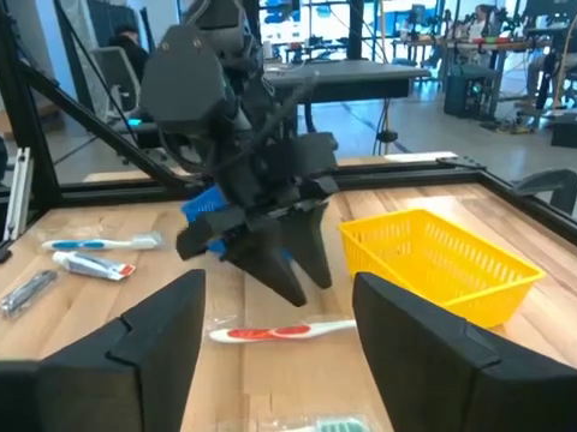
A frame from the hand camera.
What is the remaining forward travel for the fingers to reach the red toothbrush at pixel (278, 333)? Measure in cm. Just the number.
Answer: 20
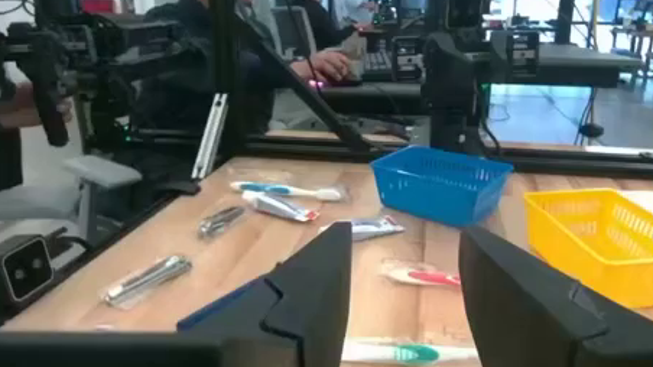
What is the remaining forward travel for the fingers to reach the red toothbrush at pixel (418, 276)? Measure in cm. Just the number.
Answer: 28
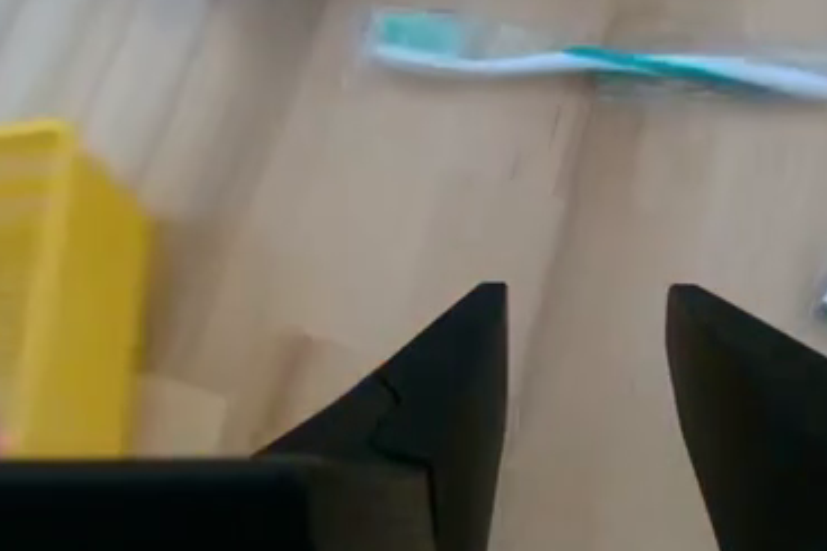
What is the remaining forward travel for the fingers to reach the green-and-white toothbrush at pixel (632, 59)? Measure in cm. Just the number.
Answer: 15
